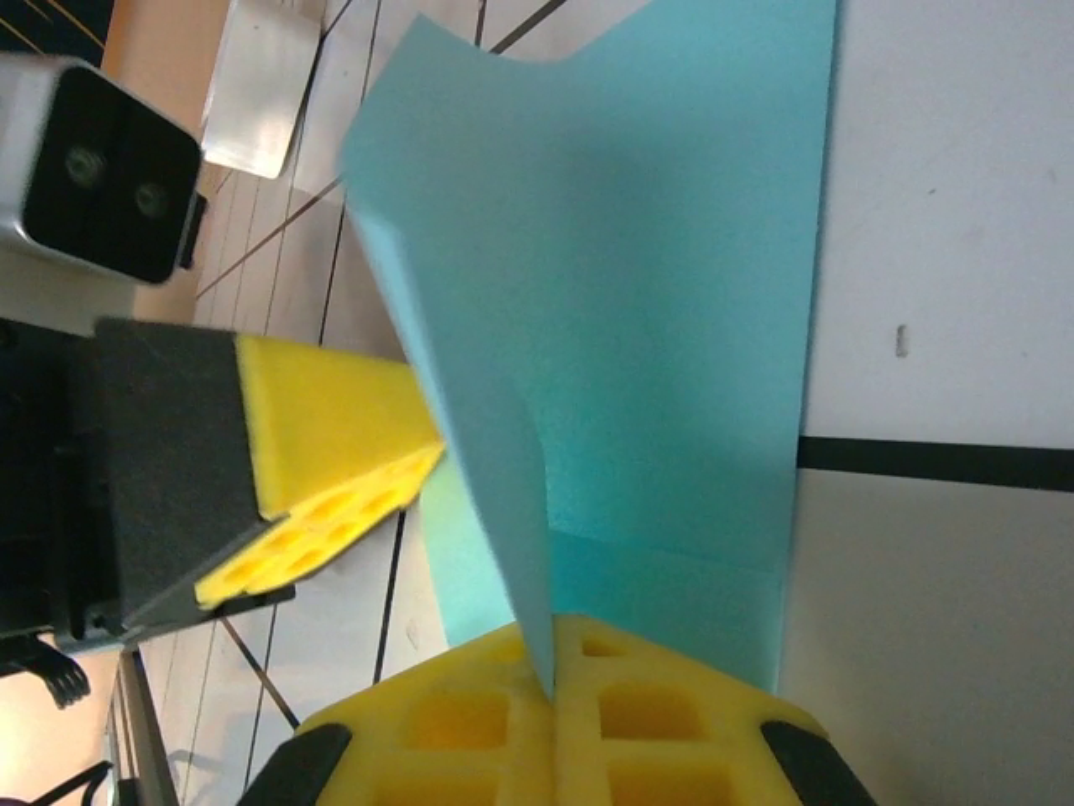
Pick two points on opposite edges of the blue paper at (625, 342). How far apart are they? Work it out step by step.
Actual size ≈ 5.3 cm
Endpoints: (405, 342), (806, 342)
Size in pixels = 806 - 405 = 401 px
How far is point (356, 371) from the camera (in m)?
0.128
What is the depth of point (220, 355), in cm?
12.1
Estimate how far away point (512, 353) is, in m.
0.117
